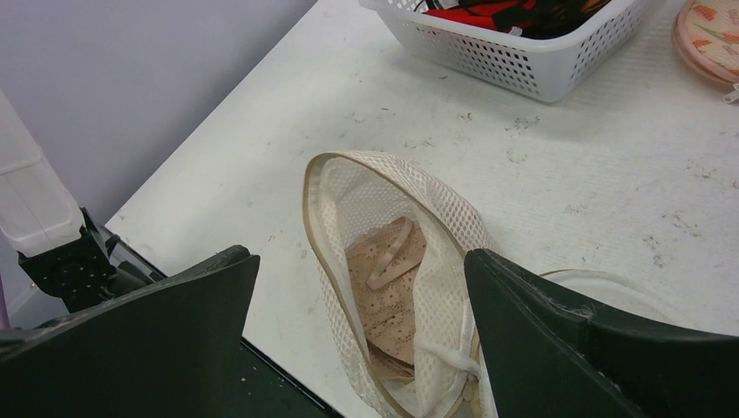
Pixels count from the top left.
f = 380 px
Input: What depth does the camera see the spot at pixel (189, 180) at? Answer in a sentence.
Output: The distance between the lens and the spot at pixel (189, 180) is 628mm.
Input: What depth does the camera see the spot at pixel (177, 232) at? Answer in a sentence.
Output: The distance between the lens and the spot at pixel (177, 232) is 555mm.
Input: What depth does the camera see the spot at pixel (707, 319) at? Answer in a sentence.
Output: The distance between the lens and the spot at pixel (707, 319) is 259mm.
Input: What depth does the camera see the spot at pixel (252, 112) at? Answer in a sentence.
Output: The distance between the lens and the spot at pixel (252, 112) is 683mm.
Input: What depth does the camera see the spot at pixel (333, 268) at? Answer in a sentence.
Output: The distance between the lens and the spot at pixel (333, 268) is 268mm.
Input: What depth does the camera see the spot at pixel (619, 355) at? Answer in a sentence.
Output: The distance between the lens and the spot at pixel (619, 355) is 60mm.
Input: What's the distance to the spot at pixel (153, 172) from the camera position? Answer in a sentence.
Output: From the lens, the spot at pixel (153, 172) is about 732mm away.
